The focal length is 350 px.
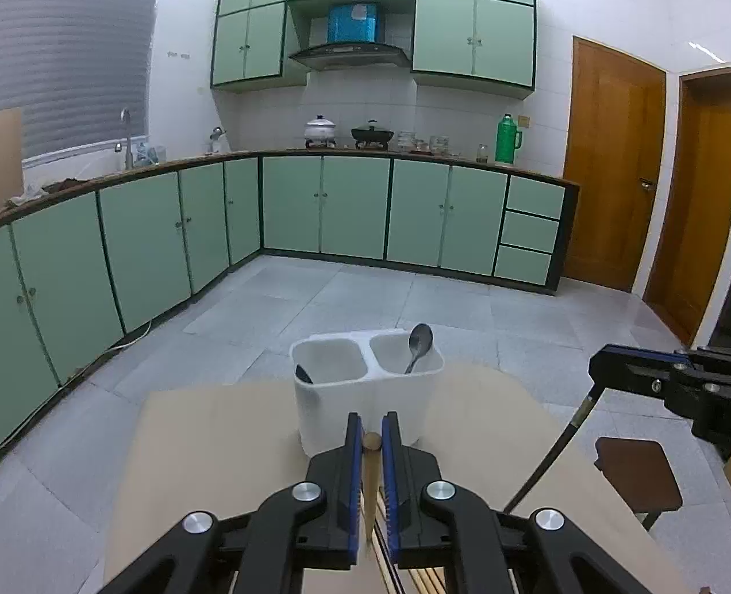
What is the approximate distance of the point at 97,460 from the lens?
794 millimetres

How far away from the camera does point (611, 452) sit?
0.671m

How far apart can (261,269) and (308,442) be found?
6.781 ft

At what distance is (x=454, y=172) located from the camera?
79.43 inches

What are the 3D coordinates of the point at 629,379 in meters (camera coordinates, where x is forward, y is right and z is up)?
(0.122, 0.118, -0.034)

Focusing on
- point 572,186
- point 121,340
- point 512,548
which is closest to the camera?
point 512,548

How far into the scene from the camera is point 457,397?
46.8cm

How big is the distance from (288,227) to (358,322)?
3.684 ft

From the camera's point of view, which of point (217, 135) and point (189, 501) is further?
point (217, 135)

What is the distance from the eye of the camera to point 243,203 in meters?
2.220

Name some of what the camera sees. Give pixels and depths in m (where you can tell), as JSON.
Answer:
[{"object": "tan wooden chopstick", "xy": [371, 475]}, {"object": "dark spoon", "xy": [303, 373], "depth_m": 0.314}, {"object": "brown stool", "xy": [638, 472], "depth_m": 0.595}, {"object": "dark chopstick", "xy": [549, 452]}, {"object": "metal spoon", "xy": [420, 343], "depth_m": 0.379}, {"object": "beige table", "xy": [210, 458], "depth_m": 0.343}]

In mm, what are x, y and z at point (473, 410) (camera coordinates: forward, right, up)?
(444, 147, -152)

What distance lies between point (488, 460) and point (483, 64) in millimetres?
2251

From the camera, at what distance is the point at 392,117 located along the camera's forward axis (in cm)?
243.1

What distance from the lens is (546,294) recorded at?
2.171m

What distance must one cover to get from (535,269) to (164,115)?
106.32 inches

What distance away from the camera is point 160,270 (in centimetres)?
154.0

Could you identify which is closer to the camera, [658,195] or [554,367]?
[554,367]
